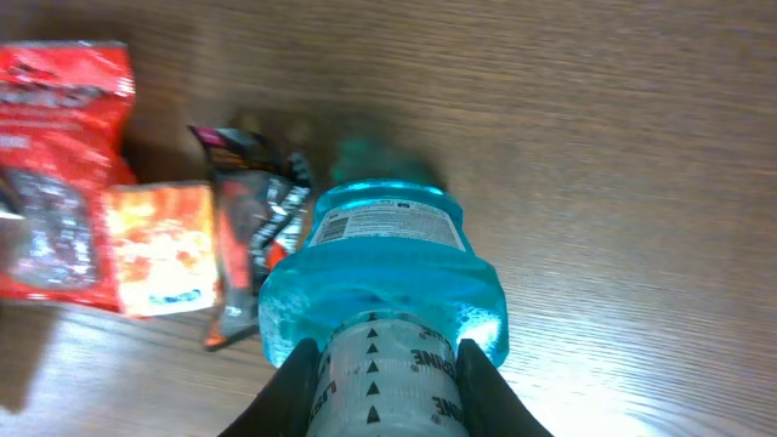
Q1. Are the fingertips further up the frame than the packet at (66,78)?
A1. no

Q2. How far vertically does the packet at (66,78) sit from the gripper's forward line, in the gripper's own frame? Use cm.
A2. 5.2 cm up

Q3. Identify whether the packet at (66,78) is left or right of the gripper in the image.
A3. left

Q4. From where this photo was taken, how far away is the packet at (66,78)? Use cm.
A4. roughly 20.9 cm

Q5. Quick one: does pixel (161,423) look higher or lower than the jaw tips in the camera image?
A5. lower

